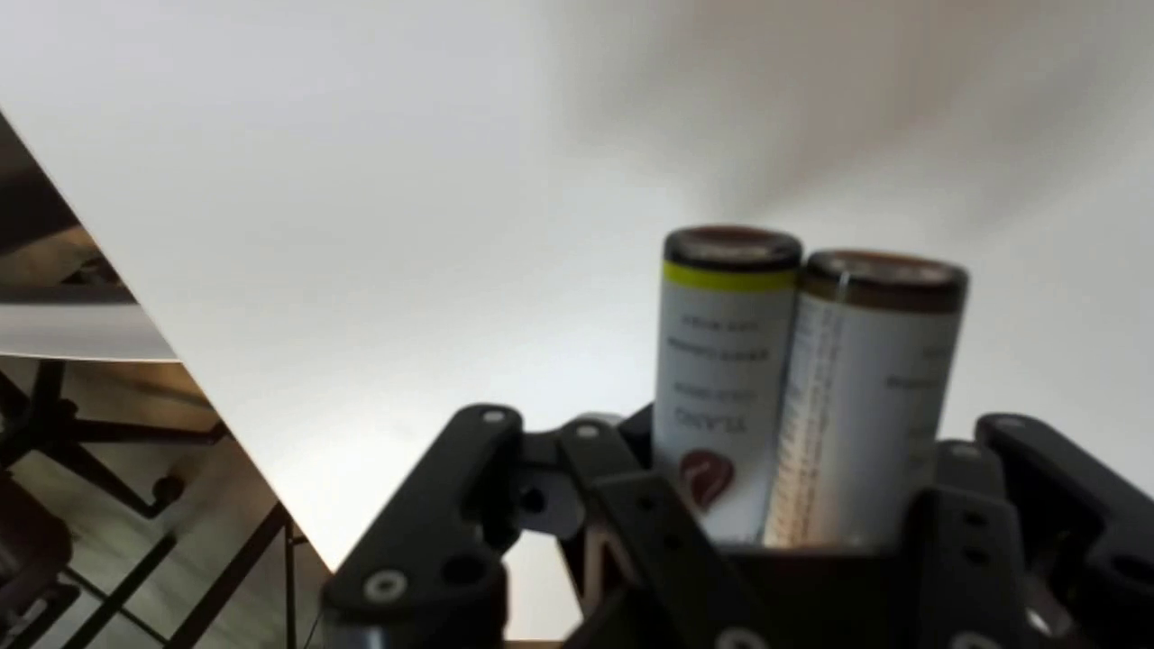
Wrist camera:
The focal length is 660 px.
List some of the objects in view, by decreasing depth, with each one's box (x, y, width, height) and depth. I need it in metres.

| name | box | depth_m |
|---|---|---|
| black office chair | [0, 472, 79, 177] | 1.085 |
| white table | [0, 0, 1154, 567] | 0.215 |

